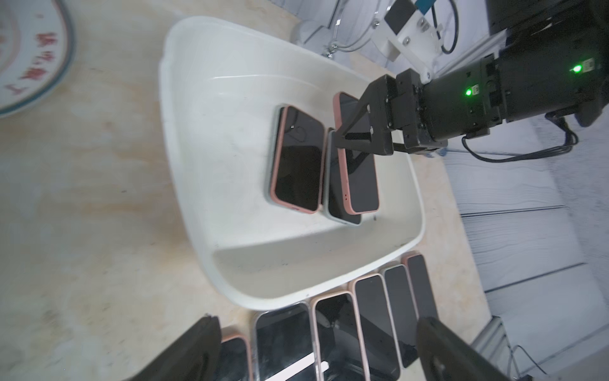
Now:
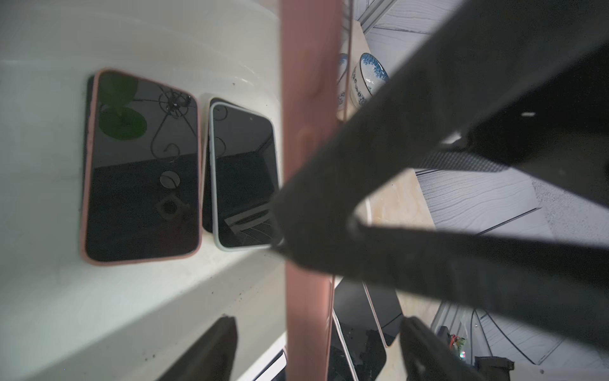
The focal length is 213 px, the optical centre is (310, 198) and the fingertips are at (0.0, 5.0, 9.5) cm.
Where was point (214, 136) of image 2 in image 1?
[330, 149]
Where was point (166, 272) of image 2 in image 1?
[296, 220]
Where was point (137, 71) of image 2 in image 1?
[301, 108]
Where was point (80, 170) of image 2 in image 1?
[272, 152]
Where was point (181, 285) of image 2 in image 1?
[302, 231]
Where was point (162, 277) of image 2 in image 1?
[294, 222]
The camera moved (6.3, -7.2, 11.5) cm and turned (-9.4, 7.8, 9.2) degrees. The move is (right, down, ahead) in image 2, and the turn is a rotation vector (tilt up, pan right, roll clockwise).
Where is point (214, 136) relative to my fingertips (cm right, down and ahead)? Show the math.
Same point in image 1: (330, 149)
Lens distortion: small
With the camera's turn undone = (330, 149) rotated by (9.4, -7.8, -9.2) degrees = (290, 110)
Disparity in x = 290 - 214 = 76 px
Pixels from centre = 290 - 310 = -20 px
Depth = (focal length * move right - pixels from centre * move ahead) / disparity = (213 * 6.3 - (-20) * 11.5) / 76 = (1341.9 - (-230)) / 76 = 1571.9 / 76 = 20.7 cm
Right of the camera ~ -9.3 cm
Down from the camera ~ -5.7 cm
Offset = (right, down, depth) - fingertips = (-9.3, -5.7, 20.7) - (0.0, 5.0, 9.5) = (-9.3, -10.7, 11.2) cm
Between the fingers? no
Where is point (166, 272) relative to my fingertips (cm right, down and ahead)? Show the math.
Same point in image 1: (296, 220)
Lens distortion: small
With the camera's turn undone = (296, 220) rotated by (9.4, -7.8, -9.2) degrees = (268, 189)
Disparity in x = 268 - 166 = 102 px
Pixels from centre = 268 - 310 = -42 px
Depth = (focal length * move right - pixels from centre * move ahead) / disparity = (213 * 6.3 - (-42) * 11.5) / 102 = (1341.9 - (-483)) / 102 = 1824.9 / 102 = 17.9 cm
Right of the camera ~ -12.2 cm
Down from the camera ~ 5.7 cm
Offset = (right, down, depth) - fingertips = (-12.2, 5.7, 17.9) - (0.0, 5.0, 9.5) = (-12.2, 0.7, 8.4) cm
Between the fingers? no
